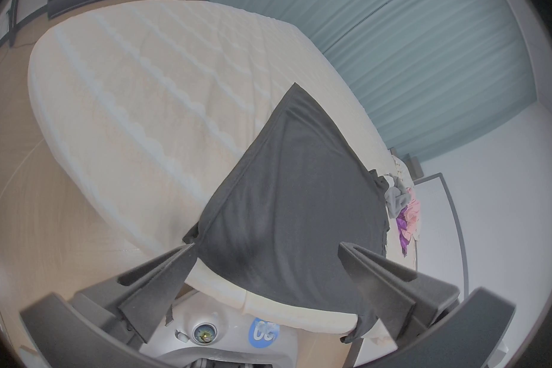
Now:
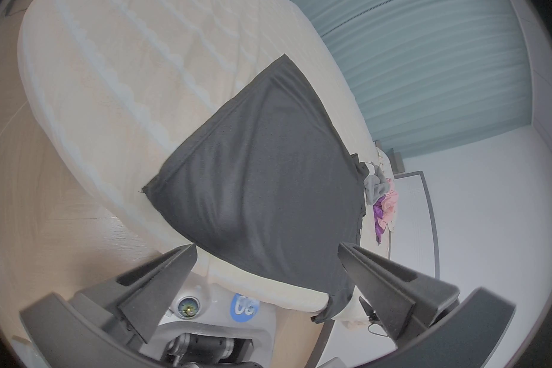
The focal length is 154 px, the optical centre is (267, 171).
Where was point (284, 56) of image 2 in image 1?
[295, 84]
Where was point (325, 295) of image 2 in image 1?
[355, 316]
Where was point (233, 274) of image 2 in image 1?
[268, 306]
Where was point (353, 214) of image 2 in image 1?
[377, 231]
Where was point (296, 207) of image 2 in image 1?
[323, 236]
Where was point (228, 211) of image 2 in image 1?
[262, 250]
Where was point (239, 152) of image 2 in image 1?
[267, 192]
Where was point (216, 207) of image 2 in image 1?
[251, 249]
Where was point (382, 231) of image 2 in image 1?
[407, 242]
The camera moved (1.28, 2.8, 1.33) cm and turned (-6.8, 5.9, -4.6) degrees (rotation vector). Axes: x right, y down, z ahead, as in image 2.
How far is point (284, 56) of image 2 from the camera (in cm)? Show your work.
Match in image 1: (295, 84)
Lens distortion: too large to triangulate
Depth by eye ≈ 33.8 cm
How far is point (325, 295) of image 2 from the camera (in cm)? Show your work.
Match in image 1: (355, 316)
Lens distortion: too large to triangulate
Depth by eye ≈ 28.4 cm
